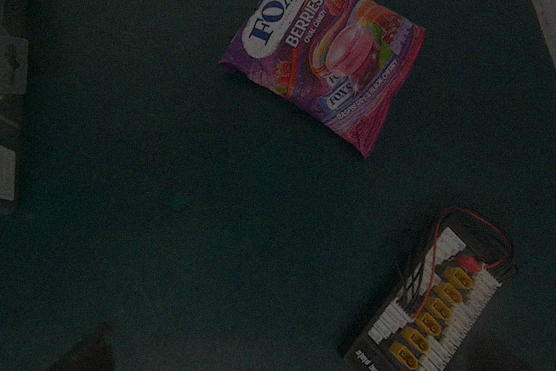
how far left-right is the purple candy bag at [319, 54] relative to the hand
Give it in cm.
right by 3.0 cm
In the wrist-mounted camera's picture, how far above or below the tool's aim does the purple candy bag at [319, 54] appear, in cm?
up by 1.1 cm
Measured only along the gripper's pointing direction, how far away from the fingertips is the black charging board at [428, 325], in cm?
12.5 cm
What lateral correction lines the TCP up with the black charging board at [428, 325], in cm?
right by 10.6 cm
